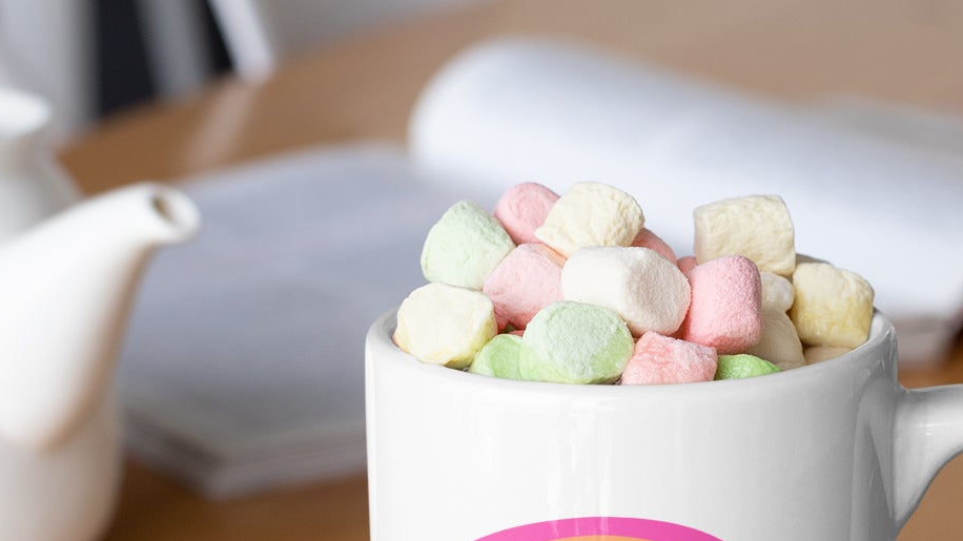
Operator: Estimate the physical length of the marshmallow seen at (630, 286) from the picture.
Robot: About 0.022 m
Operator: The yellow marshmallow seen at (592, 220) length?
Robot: About 0.018 m
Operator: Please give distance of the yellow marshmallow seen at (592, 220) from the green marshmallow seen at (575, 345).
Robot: About 0.032 m
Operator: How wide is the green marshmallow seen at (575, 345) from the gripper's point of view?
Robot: About 0.019 m
